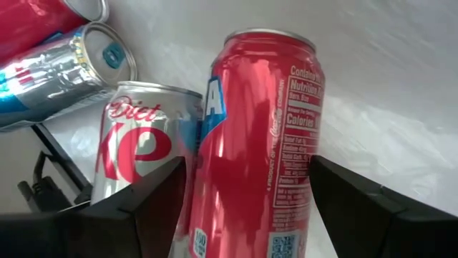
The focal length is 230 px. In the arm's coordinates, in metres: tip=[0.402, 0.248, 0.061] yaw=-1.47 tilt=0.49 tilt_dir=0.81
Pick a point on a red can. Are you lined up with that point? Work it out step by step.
Red can: at (261, 143)
Going straight down, the gripper lands at: (251, 168)
Offset right in the image ≈ 0.007 m
Offset up in the image ≈ 0.012 m
Image right, in the arm's axes = (cos(yaw), sin(yaw)) = (cos(-1.47), sin(-1.47)) = (0.101, -0.995)
Image up, in the arm's axes = (-sin(yaw), cos(yaw)) = (0.995, 0.101)
Move = offset right * image right + offset up * image up = 0.007 * (0.101, -0.995) + 0.012 * (0.995, 0.101) = (0.013, -0.006) m
Target = tip + move = (0.402, 0.248) + (0.013, -0.006) = (0.415, 0.242) m
Length of the move = sqrt(0.013^2 + (-0.006)^2) = 0.014 m
Lined up (within 0.02 m)? 0.014 < 0.02, so yes
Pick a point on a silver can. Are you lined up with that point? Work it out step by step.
Silver can: at (146, 143)
Going straight down, the gripper lands at: (251, 168)
Offset right in the image ≈ -0.054 m
Offset up in the image ≈ 0.012 m
Image right, in the arm's axes = (cos(yaw), sin(yaw)) = (cos(-1.47), sin(-1.47)) = (0.101, -0.995)
Image up, in the arm's axes = (-sin(yaw), cos(yaw)) = (0.995, 0.101)
Move = offset right * image right + offset up * image up = -0.054 * (0.101, -0.995) + 0.012 * (0.995, 0.101) = (0.006, 0.055) m
Target = tip + move = (0.402, 0.248) + (0.006, 0.055) = (0.408, 0.303) m
Length of the move = sqrt(0.006^2 + 0.055^2) = 0.055 m
Lined up (within 0.02 m)? 0.055 >= 0.02, so no
